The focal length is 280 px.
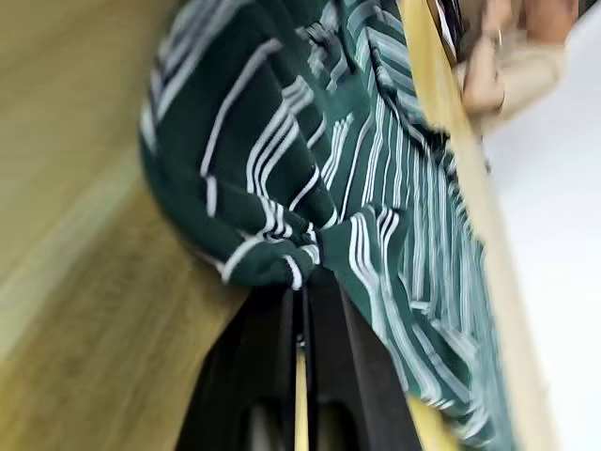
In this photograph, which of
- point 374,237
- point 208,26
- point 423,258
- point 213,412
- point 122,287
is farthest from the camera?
point 423,258

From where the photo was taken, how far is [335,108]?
0.177 meters

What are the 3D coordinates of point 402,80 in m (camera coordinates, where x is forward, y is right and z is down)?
(0.278, 0.099, -0.158)

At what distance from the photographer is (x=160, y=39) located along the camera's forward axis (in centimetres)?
9.3

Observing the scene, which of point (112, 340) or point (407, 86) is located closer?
point (112, 340)

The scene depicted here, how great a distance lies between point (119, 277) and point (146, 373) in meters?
0.026

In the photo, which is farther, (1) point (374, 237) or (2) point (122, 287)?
(1) point (374, 237)

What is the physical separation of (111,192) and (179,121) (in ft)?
0.100

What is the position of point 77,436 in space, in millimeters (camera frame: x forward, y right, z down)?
(61, -49, 42)

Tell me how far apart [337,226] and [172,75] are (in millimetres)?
90

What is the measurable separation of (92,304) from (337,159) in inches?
5.42

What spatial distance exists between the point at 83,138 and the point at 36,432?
6.8 centimetres

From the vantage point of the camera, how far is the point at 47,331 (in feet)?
0.202

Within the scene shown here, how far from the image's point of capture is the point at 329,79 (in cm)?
17.8

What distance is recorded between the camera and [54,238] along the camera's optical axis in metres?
0.066

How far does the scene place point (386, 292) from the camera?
6.22 inches

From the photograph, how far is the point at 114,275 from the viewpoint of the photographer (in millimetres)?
74

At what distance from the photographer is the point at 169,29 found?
94 millimetres

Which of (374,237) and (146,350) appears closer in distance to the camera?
(146,350)

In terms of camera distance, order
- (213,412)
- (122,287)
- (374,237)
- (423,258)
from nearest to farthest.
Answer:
1. (213,412)
2. (122,287)
3. (374,237)
4. (423,258)

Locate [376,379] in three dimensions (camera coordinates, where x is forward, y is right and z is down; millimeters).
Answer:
(59, 16, 28)

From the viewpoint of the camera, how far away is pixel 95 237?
72 mm
